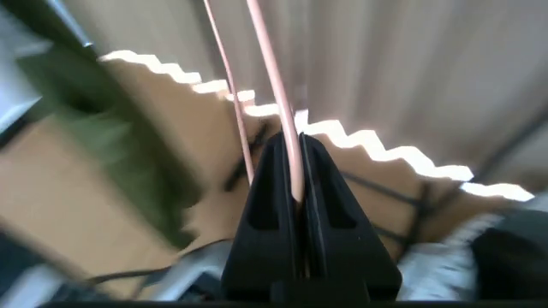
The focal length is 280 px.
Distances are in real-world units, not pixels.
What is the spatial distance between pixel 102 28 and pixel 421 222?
4.934ft

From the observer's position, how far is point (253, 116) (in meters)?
1.268

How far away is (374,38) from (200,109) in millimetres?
820

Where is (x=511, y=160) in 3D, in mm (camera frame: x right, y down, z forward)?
(650, 14, 756)

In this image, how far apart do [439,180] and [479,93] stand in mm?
362

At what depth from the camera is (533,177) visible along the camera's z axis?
2.490ft

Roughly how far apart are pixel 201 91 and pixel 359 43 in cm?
78.9

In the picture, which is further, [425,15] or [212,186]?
[212,186]

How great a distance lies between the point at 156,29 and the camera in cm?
108.8

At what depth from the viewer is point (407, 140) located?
1145mm

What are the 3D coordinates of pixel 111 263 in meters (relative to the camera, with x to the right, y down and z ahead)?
(-0.601, 0.403, 1.033)

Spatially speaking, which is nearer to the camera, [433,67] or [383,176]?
[433,67]

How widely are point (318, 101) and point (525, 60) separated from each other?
2.063 feet

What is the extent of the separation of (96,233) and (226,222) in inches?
20.40

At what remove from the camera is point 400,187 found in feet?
3.544

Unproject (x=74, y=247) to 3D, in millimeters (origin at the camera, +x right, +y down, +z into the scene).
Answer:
(-768, 359, 1071)

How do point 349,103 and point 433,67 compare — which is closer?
point 433,67

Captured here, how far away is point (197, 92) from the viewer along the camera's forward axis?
4.436 feet

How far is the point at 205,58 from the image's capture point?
1132 millimetres

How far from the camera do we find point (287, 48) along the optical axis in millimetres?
944

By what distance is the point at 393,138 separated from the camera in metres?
1.160
